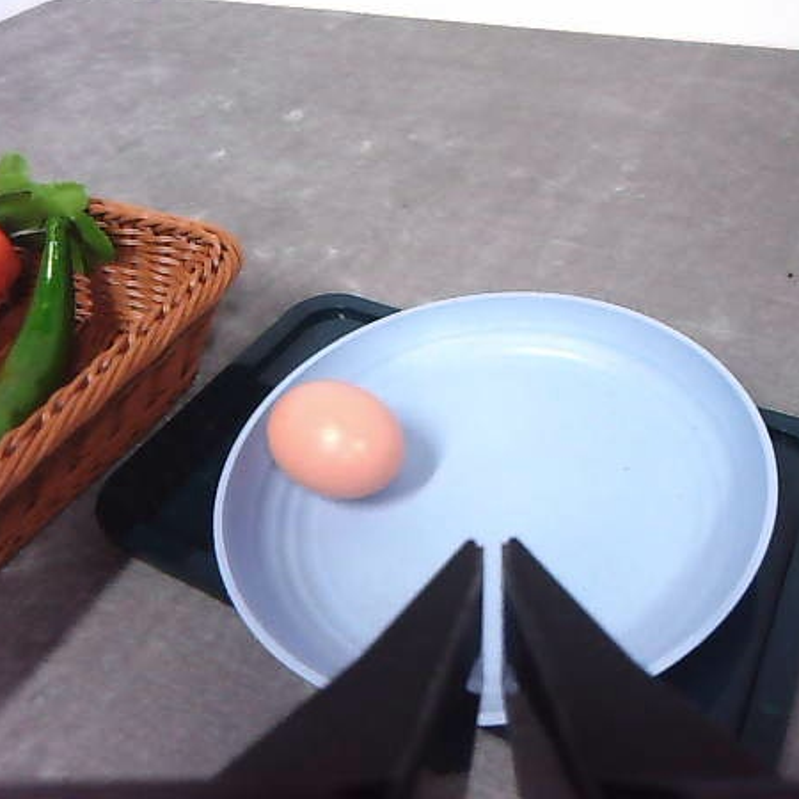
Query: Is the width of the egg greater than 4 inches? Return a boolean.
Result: false
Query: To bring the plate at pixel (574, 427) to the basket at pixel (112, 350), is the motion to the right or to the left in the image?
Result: left
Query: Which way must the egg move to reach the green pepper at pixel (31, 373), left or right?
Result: left
